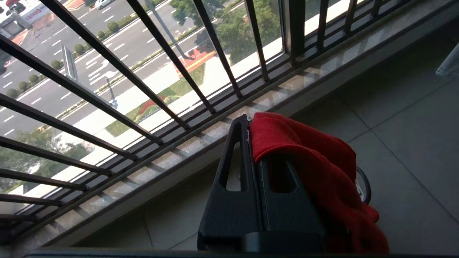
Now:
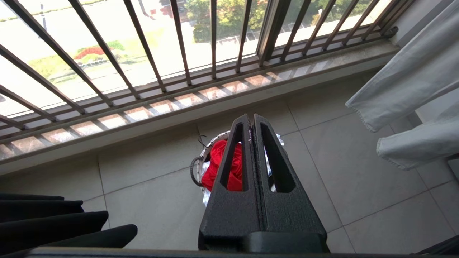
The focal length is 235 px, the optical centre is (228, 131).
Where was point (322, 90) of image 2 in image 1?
[387, 69]
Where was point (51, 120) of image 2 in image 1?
[82, 190]
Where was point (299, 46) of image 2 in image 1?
[338, 24]
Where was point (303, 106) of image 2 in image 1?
[367, 97]
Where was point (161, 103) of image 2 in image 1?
[189, 142]
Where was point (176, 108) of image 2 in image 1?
[206, 144]
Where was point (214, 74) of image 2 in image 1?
[239, 91]
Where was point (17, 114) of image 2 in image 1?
[50, 194]
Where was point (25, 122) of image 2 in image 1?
[60, 198]
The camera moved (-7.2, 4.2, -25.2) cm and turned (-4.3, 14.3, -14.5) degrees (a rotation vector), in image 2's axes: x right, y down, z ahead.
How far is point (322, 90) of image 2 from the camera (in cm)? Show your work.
In image 1: (387, 69)
Lens distortion: small
Without the rotation = (387, 69) rotated by (4.3, -14.3, 14.5) degrees = (325, 90)
Shift in x = 325 − 322 = 3 px, too small to triangulate
Estimated depth ≈ 159.0 cm
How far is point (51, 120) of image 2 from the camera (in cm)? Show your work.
In image 1: (82, 190)
Lens distortion: small
Without the rotation = (82, 190) rotated by (4.3, -14.3, 14.5) degrees = (-25, 128)
Shift in x = -25 − 51 = -76 px
Pixels from centre = -25 − 228 = -253 px
Depth = (focal length × move right − pixels from centre × move ahead) ÷ shift = (235 × (-7.2) − (-253) × (-25.2)) ÷ (-76) = (-1692 − 6375.6) ÷ (-76) = -8067.6 ÷ (-76) = 106.2 cm
